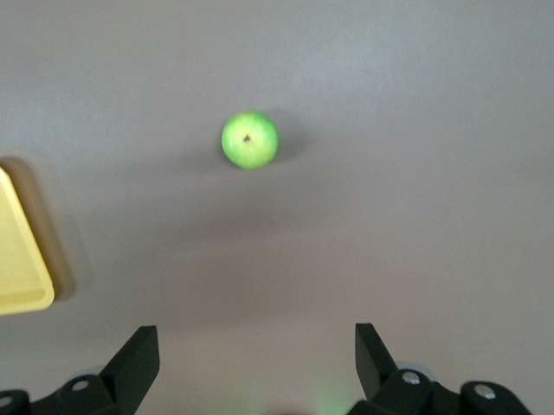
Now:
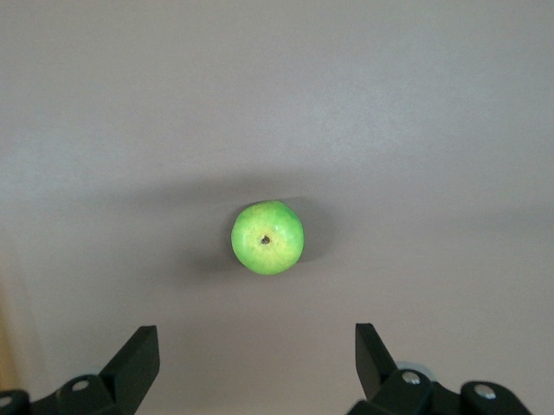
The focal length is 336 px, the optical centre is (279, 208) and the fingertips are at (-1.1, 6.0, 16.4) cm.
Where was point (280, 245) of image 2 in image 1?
[258, 142]
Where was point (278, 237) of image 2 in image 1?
[256, 136]
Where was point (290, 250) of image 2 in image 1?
[266, 145]
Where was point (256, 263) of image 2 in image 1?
[241, 157]
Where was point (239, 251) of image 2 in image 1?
[227, 148]
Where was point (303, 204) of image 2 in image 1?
[278, 113]
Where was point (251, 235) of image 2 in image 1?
[235, 135]
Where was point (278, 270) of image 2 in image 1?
[258, 162]
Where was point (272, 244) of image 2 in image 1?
[252, 141]
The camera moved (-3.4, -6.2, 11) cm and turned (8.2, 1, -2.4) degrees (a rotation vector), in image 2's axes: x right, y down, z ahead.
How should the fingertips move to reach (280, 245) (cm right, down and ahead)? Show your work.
Match in image 1: (258, 142)
Lens distortion: small
With the camera's turn undone = (258, 142) rotated by (-8.2, -1, 2.4) degrees = (254, 190)
Parallax in y = 190 - 245 = -55 px
Pixels from centre = 190 - 208 = -18 px
Depth = (focal length × move down - pixels from centre × move ahead) / parallax = (336 × (-6.2) - (-18) × 11) / (-55) = (-2083.2 - (-198)) / (-55) = -1885.2 / (-55) = 34.3 cm
Right of the camera = (x - centre x) × depth / focal length = (280 - 279) × 34.3 / 336 = 0.1 cm
Down from the camera = (y - centre y) × depth / focal length = (245 - 208) × 34.3 / 336 = 3.8 cm
From the fingertips = (right, down, depth) - fingertips = (0.1, 3.8, 34.3) - (-1.1, 6.0, 16.4) = (1.2, -2.2, 17.9) cm
Would the fingertips close on that exact spot? no
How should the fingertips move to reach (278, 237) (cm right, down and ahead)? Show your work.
Match in image 1: (256, 136)
Lens distortion: small
With the camera's turn undone = (256, 136) rotated by (-8.2, -1, 2.4) degrees = (253, 184)
Parallax in y = 184 - 237 = -53 px
Pixels from centre = 184 - 208 = -24 px
Depth = (focal length × move down - pixels from centre × move ahead) / parallax = (336 × (-6.2) - (-24) × 11) / (-53) = (-2083.2 - (-264)) / (-53) = -1819.2 / (-53) = 34.3 cm
Right of the camera = (x - centre x) × depth / focal length = (278 - 279) × 34.3 / 336 = -0.1 cm
Down from the camera = (y - centre y) × depth / focal length = (237 - 208) × 34.3 / 336 = 3.0 cm
From the fingertips = (right, down, depth) - fingertips = (-0.1, 3.0, 34.3) - (-1.1, 6.0, 16.4) = (1.0, -3.0, 17.9) cm
Would the fingertips close on that exact spot? no
